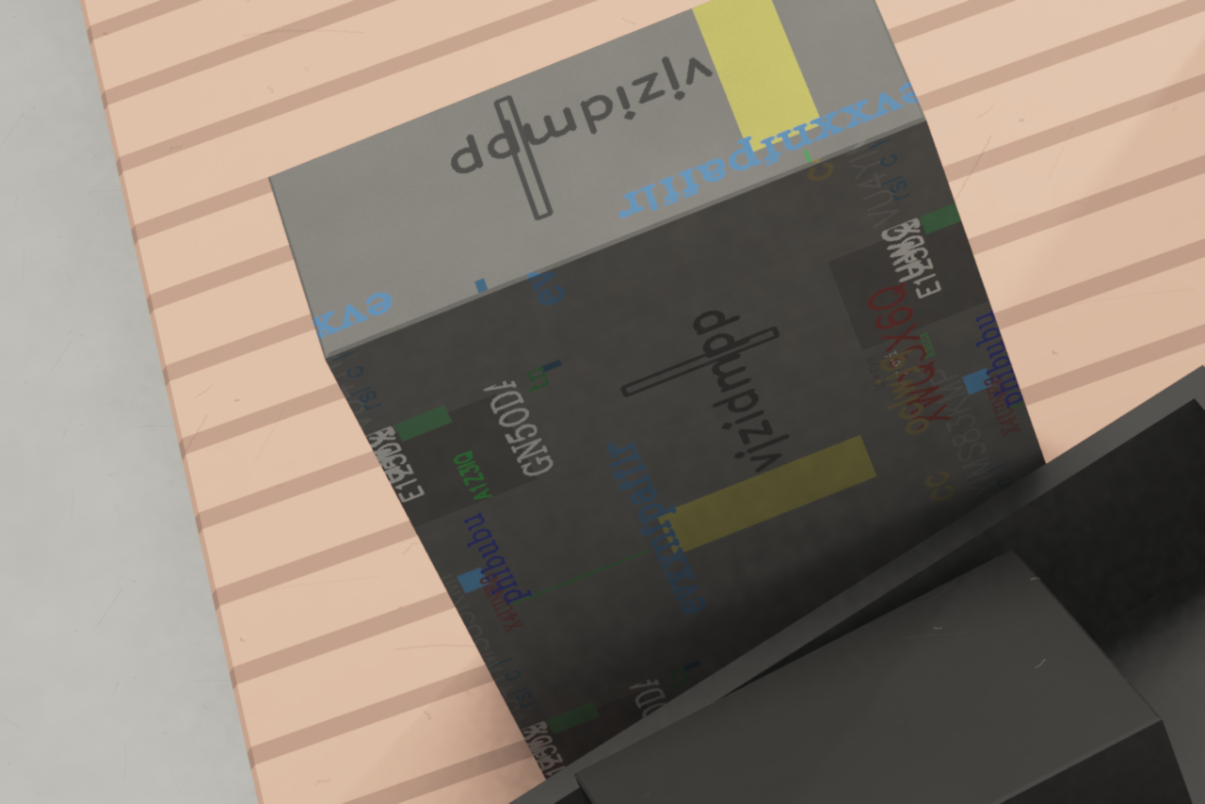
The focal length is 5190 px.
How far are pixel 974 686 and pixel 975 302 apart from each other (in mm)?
101

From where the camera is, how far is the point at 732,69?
1.34m

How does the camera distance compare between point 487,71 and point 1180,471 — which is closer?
point 1180,471

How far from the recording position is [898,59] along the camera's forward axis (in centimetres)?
132.6

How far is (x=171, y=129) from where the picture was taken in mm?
1683

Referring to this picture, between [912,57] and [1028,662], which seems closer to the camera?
[1028,662]

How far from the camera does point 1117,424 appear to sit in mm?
1423

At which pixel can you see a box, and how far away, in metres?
[661,347], 1.352 metres

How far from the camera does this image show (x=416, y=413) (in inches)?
52.97

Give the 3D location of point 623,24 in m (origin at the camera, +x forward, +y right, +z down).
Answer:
(1.658, 0.007, -0.120)

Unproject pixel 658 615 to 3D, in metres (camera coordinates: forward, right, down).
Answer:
(1.438, 0.016, 0.059)

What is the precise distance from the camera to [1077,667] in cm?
135.9

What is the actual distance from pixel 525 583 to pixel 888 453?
10.5 centimetres

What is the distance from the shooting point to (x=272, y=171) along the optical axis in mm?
1661

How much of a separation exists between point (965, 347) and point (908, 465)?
0.05m

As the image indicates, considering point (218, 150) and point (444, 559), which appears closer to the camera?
point (444, 559)

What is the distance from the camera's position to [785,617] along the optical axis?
145.4 centimetres

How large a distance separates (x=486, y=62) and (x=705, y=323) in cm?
33.3
